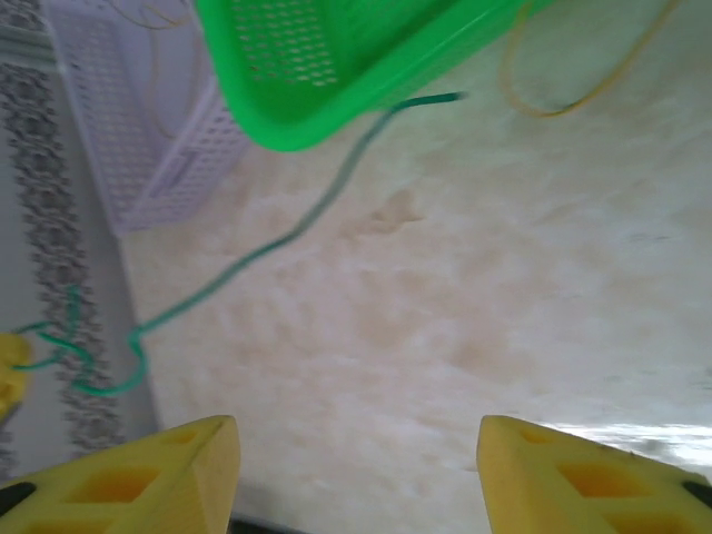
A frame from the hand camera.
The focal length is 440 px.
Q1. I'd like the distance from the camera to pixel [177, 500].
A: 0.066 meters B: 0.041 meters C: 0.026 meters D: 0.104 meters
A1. A: 0.066 meters

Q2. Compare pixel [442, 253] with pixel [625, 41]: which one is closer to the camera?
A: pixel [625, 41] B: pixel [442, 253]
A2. A: pixel [625, 41]

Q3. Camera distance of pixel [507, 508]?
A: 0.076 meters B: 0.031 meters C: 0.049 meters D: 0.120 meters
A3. A: 0.076 meters

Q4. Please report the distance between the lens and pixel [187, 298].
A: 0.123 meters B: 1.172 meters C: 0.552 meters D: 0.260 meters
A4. C: 0.552 meters

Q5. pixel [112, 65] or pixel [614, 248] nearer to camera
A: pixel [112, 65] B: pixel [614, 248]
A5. B: pixel [614, 248]

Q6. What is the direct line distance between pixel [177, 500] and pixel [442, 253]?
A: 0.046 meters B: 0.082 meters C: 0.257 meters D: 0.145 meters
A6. C: 0.257 meters

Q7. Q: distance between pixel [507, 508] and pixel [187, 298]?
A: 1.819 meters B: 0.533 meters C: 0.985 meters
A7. B: 0.533 meters

